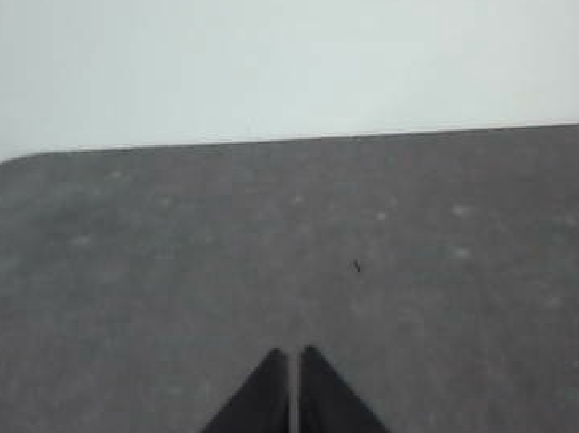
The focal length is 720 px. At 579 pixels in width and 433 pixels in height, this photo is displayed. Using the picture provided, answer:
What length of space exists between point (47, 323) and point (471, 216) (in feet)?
1.060

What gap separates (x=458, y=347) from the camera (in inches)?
16.56

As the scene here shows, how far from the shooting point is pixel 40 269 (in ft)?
1.728

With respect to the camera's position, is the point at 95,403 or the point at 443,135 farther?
the point at 443,135

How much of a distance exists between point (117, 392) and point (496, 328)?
222mm

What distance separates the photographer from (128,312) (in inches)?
18.51

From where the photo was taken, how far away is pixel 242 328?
1.468ft

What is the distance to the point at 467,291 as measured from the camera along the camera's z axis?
47.5 cm

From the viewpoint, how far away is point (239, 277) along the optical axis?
50.5 cm

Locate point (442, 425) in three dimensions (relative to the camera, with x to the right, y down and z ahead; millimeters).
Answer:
(76, 104, 363)

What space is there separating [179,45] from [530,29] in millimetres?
344

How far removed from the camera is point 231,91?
2.370 feet

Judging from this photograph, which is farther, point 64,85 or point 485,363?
point 64,85

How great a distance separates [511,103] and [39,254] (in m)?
0.480

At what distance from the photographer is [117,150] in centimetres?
75.3

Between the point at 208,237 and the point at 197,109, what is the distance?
211 millimetres

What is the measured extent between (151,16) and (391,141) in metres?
0.267

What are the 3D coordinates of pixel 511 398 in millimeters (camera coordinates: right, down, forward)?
(115, 95, 380)

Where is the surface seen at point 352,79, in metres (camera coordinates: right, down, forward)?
(0.063, -0.138, 0.723)

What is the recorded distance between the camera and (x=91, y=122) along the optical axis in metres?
0.730

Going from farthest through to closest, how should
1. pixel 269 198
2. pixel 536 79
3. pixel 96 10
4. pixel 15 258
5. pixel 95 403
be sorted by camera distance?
pixel 536 79, pixel 96 10, pixel 269 198, pixel 15 258, pixel 95 403

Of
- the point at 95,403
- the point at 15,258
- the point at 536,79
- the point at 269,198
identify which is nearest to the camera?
the point at 95,403

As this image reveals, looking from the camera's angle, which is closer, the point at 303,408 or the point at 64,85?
the point at 303,408
